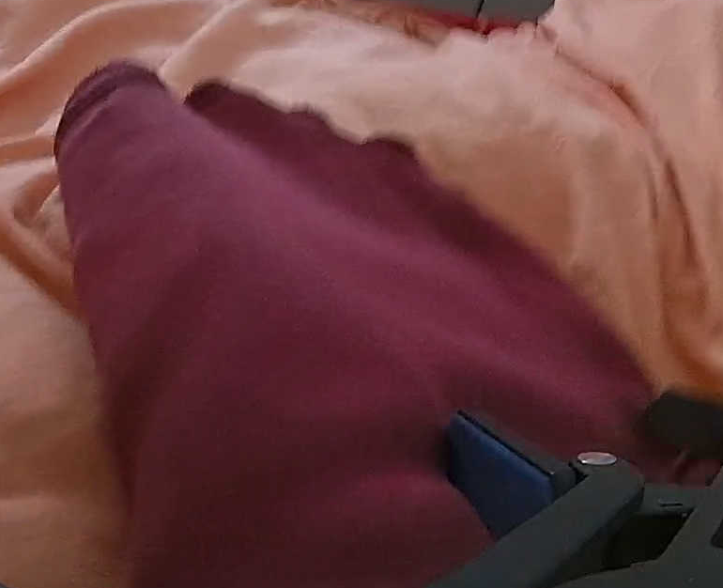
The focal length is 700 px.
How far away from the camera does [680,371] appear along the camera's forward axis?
1.208ft

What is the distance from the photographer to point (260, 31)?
530 millimetres

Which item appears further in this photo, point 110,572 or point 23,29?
point 23,29

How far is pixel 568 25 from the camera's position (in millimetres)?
685

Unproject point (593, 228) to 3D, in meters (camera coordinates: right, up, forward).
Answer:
(0.133, 0.035, 0.382)

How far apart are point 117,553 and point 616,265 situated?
0.307 m

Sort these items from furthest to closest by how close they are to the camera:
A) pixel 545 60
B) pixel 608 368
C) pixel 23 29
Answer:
pixel 545 60, pixel 23 29, pixel 608 368

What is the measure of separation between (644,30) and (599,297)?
0.487 m

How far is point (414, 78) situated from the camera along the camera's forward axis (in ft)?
1.536

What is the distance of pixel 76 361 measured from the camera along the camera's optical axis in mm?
182

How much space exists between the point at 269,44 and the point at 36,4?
0.599ft

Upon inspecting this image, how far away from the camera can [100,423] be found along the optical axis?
0.557ft

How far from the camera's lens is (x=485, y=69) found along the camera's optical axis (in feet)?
1.649

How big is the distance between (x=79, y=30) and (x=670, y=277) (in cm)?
41.3

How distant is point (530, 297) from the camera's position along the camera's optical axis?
23.7 centimetres

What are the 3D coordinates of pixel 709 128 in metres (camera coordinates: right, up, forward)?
(0.313, 0.137, 0.555)

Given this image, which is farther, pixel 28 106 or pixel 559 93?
pixel 559 93

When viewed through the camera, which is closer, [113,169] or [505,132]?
[113,169]

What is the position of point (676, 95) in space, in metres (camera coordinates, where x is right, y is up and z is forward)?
(0.306, 0.178, 0.601)

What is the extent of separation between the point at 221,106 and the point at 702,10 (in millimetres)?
679

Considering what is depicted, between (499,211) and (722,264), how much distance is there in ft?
0.554

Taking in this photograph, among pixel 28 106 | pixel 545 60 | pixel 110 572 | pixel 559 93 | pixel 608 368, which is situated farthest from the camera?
pixel 545 60

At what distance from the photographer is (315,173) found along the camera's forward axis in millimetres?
231
